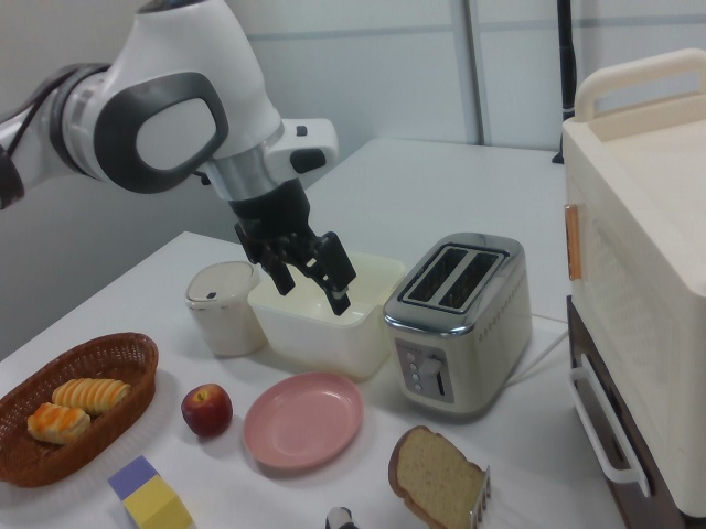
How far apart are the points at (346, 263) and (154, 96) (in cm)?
25.4
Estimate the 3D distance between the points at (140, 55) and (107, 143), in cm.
7.8
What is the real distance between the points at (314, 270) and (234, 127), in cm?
17.8
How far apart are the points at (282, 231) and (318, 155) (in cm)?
8.9
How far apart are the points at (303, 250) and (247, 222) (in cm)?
6.4
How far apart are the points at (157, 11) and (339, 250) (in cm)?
27.3
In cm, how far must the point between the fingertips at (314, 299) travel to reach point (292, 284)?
4.4
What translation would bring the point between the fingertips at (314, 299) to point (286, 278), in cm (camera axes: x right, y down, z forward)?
-3.5, -2.4, 2.0
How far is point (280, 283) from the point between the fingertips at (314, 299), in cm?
4.7
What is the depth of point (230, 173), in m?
0.616
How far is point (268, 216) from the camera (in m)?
0.652
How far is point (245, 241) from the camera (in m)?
0.754
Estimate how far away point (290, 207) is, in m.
0.659
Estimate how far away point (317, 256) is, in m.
0.667
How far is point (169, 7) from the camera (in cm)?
54.2
